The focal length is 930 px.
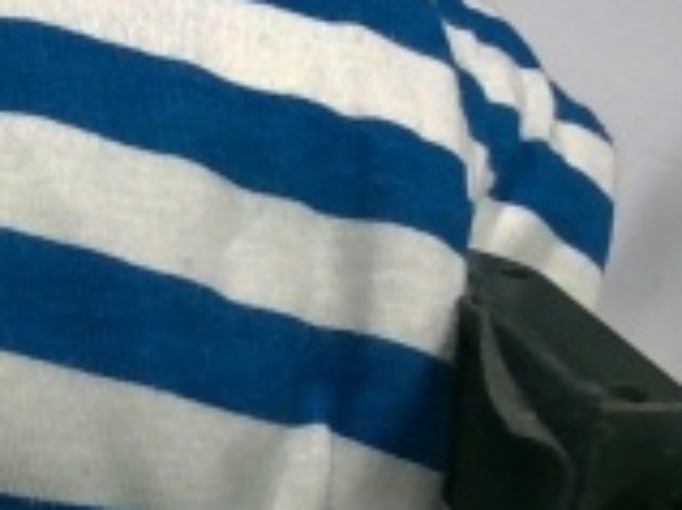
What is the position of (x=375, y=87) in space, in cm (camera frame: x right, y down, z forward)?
(0.3, -1.7, 10.1)

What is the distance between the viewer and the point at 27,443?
3.08 inches

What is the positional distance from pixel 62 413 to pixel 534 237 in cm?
6.9

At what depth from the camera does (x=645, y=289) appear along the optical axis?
268 millimetres

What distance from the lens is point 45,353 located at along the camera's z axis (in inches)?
3.18

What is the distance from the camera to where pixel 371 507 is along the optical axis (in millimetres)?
95

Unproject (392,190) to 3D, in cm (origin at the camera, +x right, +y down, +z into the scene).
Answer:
(0.5, -0.6, 9.8)

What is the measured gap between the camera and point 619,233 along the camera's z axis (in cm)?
28.6

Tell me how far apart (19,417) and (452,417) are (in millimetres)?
44

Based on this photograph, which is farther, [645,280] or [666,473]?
[645,280]

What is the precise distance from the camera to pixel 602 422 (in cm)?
8.0

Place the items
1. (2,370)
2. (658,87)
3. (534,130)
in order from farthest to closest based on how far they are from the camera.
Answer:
(658,87) > (534,130) > (2,370)

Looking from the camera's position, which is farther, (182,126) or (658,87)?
(658,87)

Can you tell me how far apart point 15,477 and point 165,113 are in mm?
38

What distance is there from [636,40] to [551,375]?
341 mm

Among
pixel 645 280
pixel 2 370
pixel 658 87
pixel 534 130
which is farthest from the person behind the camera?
pixel 658 87

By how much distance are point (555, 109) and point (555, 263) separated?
2.4 centimetres

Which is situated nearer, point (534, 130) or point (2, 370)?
point (2, 370)

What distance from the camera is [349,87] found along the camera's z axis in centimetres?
10.0

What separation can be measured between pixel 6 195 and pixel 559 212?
76 millimetres

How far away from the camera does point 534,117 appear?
0.134m

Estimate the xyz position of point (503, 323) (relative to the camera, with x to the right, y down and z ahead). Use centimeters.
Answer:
(1.5, 0.7, 9.5)

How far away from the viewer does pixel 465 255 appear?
0.103 m
